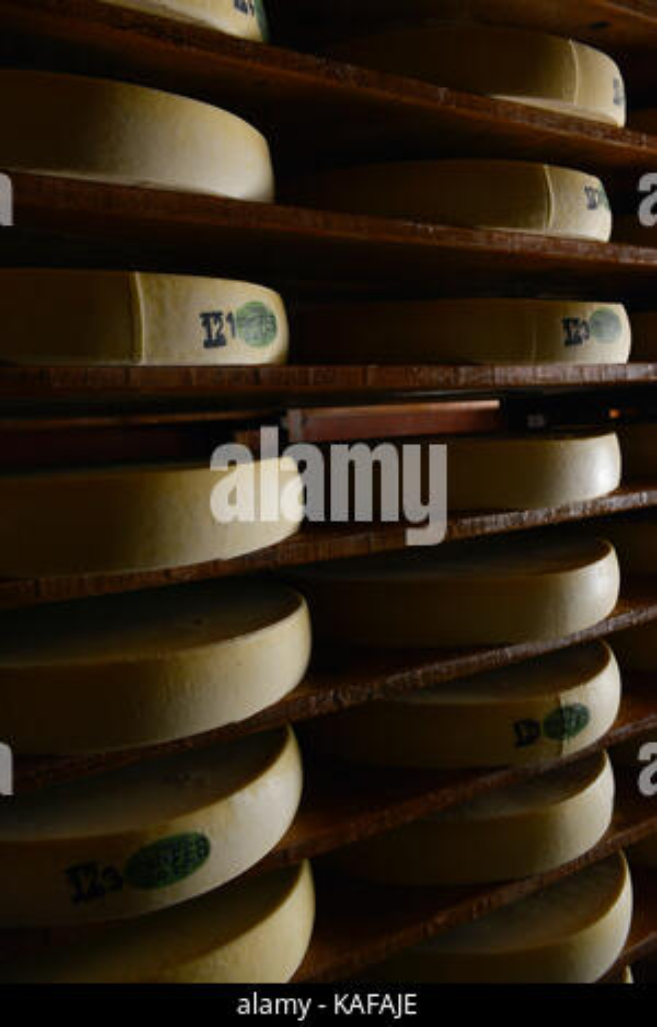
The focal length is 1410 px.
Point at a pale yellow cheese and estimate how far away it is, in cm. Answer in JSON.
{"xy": [463, 333], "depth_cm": 238.8}
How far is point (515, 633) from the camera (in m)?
2.47
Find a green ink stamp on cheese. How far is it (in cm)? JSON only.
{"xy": [167, 861], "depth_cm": 211.5}
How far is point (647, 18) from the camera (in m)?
2.56
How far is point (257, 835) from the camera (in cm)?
221.1
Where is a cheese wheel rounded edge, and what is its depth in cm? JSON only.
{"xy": [485, 717], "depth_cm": 248.6}
